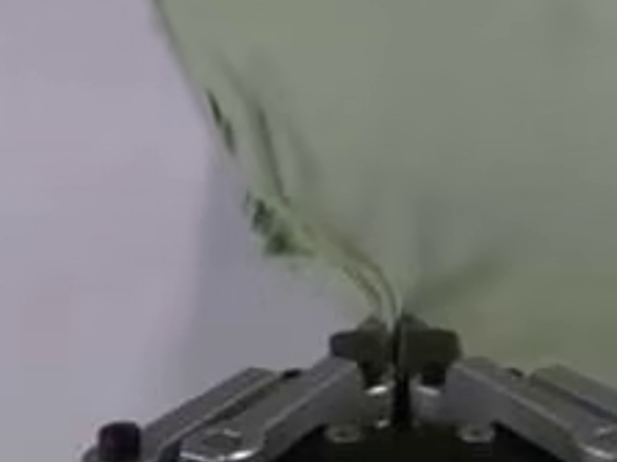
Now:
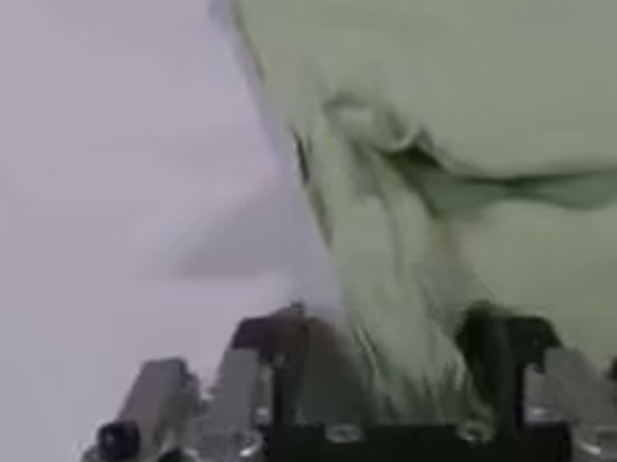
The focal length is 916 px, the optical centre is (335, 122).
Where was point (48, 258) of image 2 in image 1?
[22, 221]
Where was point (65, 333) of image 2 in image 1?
[36, 263]
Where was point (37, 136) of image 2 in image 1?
[7, 144]
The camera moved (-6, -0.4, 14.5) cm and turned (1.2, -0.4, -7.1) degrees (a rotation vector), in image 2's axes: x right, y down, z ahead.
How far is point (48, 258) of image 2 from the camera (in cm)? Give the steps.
Same point in image 1: (22, 221)
Lens distortion: small
Without the rotation = (22, 221) rotated by (-1.2, 0.4, 7.1) degrees = (17, 201)
Disparity in y = 201 - 258 = -57 px
Pixels from centre = 201 - 122 = 79 px
Depth = (focal length × move down - pixels from centre × move ahead) / disparity = (916 × (-0.4) - 79 × 14.5) / (-57) = (-366.4 - 1145.5) / (-57) = -1511.9 / (-57) = 26.5 cm
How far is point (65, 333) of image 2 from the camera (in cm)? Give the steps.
Same point in image 1: (36, 263)
Lens distortion: small
Without the rotation = (36, 263) rotated by (-1.2, 0.4, 7.1) degrees = (26, 245)
Disparity in y = 245 - 333 = -88 px
Pixels from centre = 245 - 122 = 123 px
Depth = (focal length × move down - pixels from centre × move ahead) / disparity = (916 × (-0.4) - 123 × 14.5) / (-88) = (-366.4 - 1783.5) / (-88) = -2149.9 / (-88) = 24.4 cm
